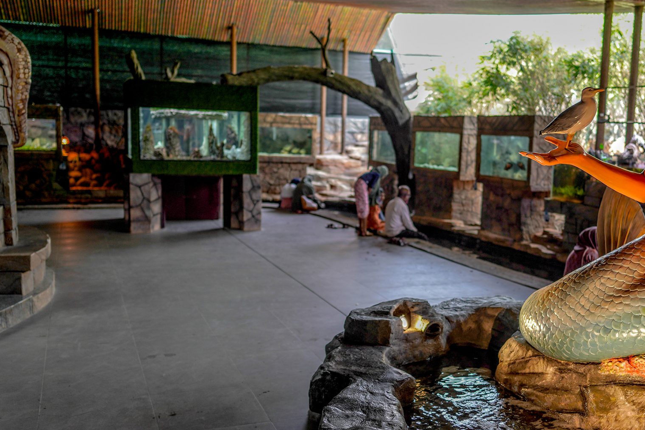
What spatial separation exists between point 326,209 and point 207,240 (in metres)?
4.53

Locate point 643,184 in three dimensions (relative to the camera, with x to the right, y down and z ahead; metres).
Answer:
(1.41, -0.14, 2.81)

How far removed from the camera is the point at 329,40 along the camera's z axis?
1624 centimetres

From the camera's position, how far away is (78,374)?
4.64 meters

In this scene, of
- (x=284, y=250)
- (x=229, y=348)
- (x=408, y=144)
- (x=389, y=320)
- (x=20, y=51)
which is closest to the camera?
(x=389, y=320)

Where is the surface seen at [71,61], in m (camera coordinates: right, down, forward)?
(-5.56, -3.42, 16.04)

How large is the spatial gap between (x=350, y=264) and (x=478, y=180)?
14.5 ft

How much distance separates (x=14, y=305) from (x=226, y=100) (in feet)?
20.2

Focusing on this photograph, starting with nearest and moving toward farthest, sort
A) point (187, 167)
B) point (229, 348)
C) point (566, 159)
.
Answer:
point (566, 159) < point (229, 348) < point (187, 167)

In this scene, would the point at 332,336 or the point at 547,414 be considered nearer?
the point at 547,414

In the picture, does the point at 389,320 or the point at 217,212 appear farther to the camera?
the point at 217,212

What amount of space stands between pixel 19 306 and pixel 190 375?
2.11m

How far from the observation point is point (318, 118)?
58.1ft

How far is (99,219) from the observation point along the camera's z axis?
12.2 m

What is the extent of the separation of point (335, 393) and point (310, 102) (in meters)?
15.3

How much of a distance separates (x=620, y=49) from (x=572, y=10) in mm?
4251

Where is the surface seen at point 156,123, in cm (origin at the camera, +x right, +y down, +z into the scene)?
(-261, -144, 1119)

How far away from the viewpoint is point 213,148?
11.5 metres

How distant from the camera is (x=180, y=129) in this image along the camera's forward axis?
1139 cm

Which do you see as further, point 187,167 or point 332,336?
point 187,167

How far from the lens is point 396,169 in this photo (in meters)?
13.9

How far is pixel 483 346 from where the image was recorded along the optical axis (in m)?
4.15

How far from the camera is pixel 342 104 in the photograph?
1828 cm
